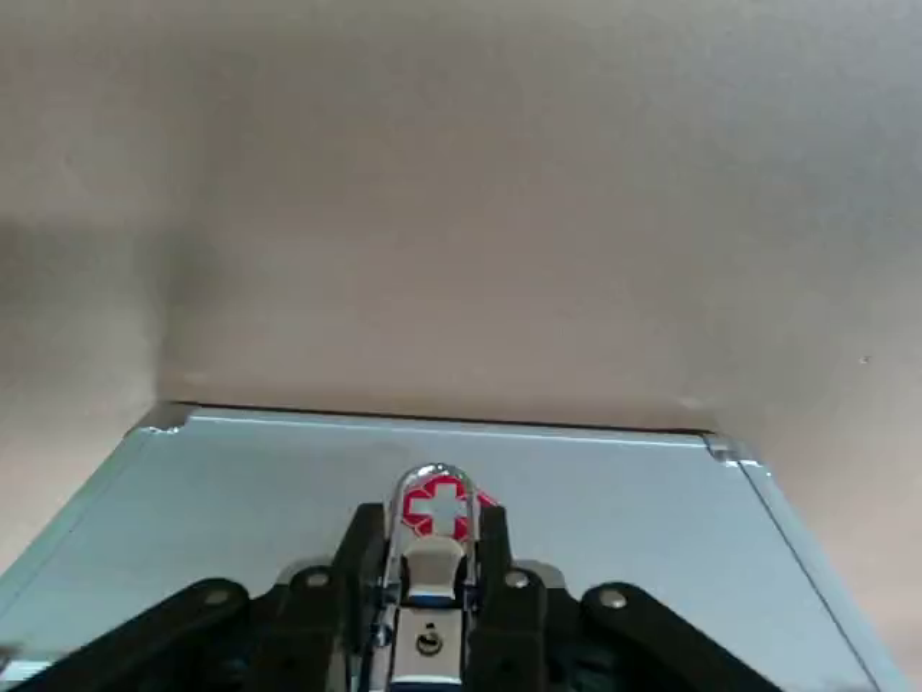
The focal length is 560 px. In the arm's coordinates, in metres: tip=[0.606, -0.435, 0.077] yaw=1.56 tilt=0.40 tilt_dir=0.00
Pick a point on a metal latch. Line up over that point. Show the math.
Metal latch: at (428, 575)
Spot straight below the gripper: (434, 535)
Gap right in the image ≈ -0.001 m
Gap up in the image ≈ -0.001 m
Image right, in the arm's axes = (cos(yaw), sin(yaw)) = (cos(1.56), sin(1.56)) = (0.011, 1.000)
Image up, in the arm's axes = (-sin(yaw), cos(yaw)) = (-1.000, 0.011)
Move = gap right × image right + gap up × image up = -0.001 × (0.011, 1.000) + (-0.001) × (-1.000, 0.011) = (0.001, -0.001) m
Target = tip + move = (0.606, -0.435) + (0.001, -0.001) = (0.607, -0.436) m
Distance to move = √(0.001² + (-0.001)²) = 0.001 m
Lined up before the move (within 0.02 m)? 0.001 < 0.02, so yes
